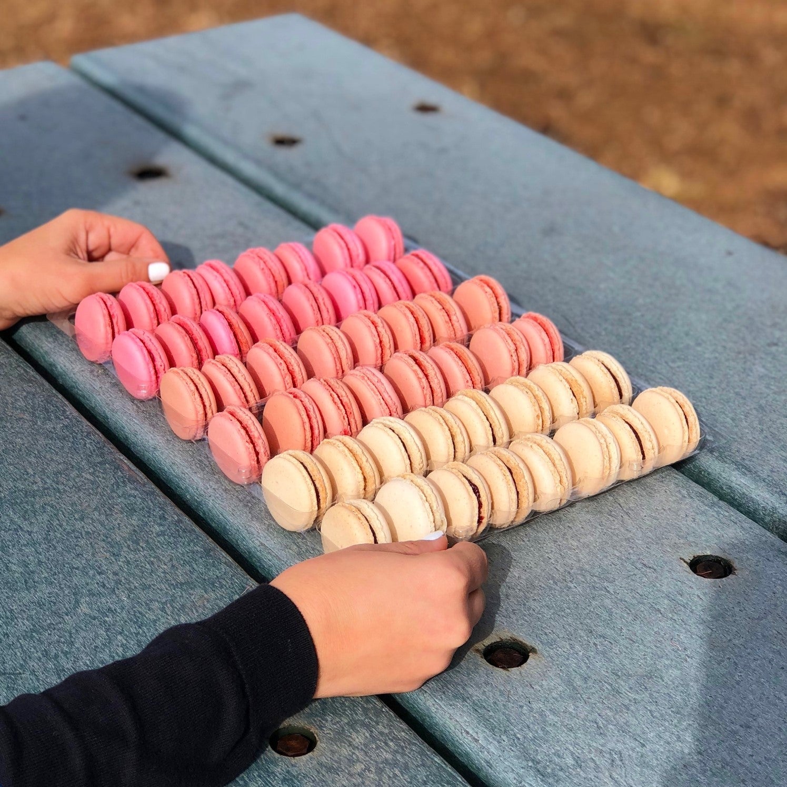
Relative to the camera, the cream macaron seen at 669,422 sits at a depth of 0.883 m.
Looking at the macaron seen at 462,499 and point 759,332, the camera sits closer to the macaron seen at 462,499.
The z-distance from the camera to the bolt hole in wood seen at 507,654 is 0.763 m.
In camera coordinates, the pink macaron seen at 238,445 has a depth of 0.838 m.
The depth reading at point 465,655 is 0.760 m.
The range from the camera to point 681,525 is 0.848 m.
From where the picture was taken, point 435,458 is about 0.853 m away.
